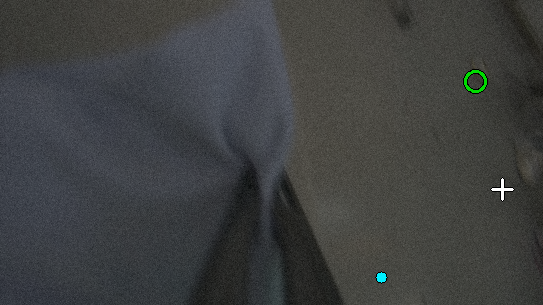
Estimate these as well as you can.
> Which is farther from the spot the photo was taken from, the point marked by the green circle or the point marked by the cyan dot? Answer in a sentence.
Between the point marked by the green circle and the point marked by the cyan dot, the greater distance from the camera belongs to the point marked by the green circle.
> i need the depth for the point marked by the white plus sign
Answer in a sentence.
From the lens, the point marked by the white plus sign is about 120.5 centimeters away.
